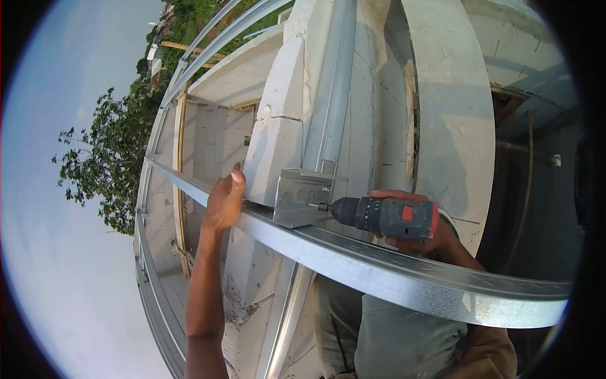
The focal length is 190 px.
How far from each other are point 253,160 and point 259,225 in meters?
0.12

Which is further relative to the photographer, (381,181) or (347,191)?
(381,181)

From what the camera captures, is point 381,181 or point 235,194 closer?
point 235,194

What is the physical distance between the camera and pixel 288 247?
0.762ft

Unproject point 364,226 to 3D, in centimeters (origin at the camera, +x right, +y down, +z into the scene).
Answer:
(9.4, 5.6, 24.3)

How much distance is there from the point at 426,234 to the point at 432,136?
388 millimetres

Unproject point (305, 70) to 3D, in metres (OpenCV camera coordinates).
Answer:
(0.023, -0.227, 0.339)

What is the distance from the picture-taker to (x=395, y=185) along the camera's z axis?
997 millimetres

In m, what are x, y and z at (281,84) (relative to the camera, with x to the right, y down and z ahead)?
(-0.023, -0.188, 0.332)

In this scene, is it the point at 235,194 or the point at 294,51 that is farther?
the point at 294,51

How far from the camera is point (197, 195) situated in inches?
17.66

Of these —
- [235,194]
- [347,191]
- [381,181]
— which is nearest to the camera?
[235,194]

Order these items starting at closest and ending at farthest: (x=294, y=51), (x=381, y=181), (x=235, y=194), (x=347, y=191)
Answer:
(x=235, y=194)
(x=294, y=51)
(x=347, y=191)
(x=381, y=181)

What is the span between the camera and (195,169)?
9.115 feet

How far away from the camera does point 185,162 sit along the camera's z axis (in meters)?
2.64

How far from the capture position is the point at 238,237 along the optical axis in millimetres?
333

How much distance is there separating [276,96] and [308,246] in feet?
0.88

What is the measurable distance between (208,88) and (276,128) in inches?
87.47

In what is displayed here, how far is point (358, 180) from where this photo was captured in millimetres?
575

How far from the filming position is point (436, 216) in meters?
0.19

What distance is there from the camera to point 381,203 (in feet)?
0.77

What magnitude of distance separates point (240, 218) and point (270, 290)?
0.17 metres

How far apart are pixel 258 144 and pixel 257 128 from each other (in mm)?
34
